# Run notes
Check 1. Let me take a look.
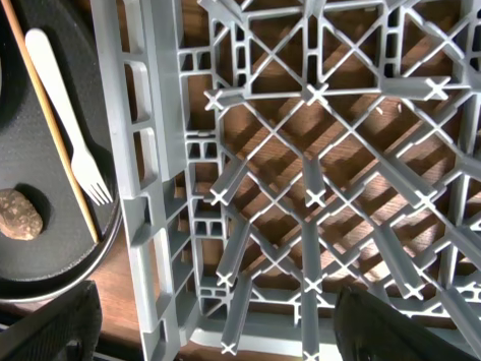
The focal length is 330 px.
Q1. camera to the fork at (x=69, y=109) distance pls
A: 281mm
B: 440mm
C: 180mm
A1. A

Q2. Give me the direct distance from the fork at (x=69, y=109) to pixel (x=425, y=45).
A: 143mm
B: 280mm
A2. B

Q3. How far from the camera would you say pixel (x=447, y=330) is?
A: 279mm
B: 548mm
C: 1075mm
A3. A

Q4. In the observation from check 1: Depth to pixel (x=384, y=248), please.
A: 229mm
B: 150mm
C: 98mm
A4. A

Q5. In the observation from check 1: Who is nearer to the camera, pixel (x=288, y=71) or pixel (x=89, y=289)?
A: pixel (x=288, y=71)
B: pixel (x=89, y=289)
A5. B

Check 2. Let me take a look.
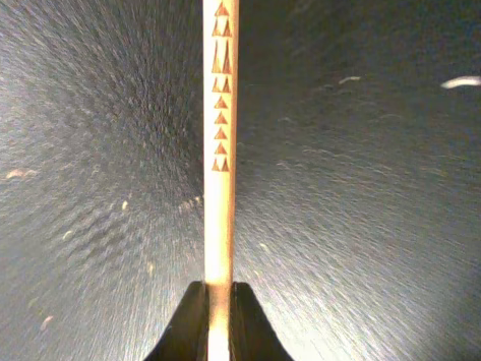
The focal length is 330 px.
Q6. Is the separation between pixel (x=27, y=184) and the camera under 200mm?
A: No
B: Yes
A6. B

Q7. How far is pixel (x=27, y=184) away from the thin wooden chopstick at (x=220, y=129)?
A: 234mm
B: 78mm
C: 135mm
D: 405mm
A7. B

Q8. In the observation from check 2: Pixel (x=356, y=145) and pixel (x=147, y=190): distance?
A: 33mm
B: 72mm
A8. B

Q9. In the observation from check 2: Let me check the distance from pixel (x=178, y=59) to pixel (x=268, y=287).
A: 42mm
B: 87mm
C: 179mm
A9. B

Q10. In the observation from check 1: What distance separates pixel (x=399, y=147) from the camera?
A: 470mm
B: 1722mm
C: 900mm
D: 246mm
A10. D

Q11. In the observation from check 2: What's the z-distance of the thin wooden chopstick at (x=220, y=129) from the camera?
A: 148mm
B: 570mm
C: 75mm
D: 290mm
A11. C

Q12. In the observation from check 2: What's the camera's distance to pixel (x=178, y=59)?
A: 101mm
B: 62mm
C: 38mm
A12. A

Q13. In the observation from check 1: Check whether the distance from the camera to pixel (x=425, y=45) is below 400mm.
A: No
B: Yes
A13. B

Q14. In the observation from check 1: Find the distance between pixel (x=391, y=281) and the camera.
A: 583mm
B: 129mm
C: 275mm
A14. C

